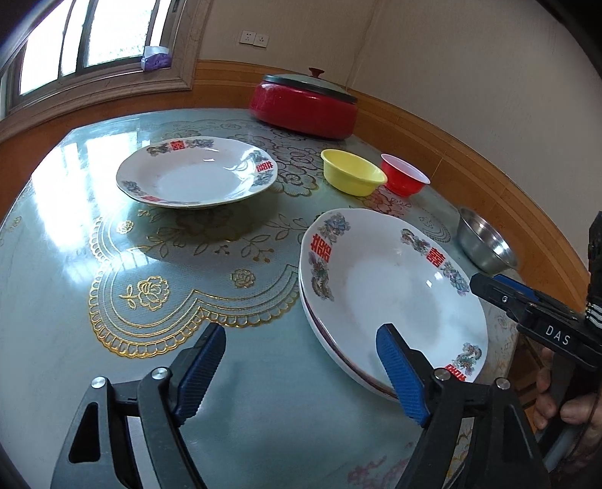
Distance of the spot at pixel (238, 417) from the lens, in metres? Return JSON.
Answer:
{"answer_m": 0.112}
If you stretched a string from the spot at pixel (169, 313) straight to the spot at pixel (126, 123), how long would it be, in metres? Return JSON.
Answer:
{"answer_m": 0.612}
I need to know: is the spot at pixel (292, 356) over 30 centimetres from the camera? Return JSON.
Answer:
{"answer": false}
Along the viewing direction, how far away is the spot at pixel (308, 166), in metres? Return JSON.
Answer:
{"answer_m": 0.422}
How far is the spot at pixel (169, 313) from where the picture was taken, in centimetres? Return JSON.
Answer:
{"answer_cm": 15.1}
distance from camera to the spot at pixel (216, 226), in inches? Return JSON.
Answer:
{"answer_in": 9.2}
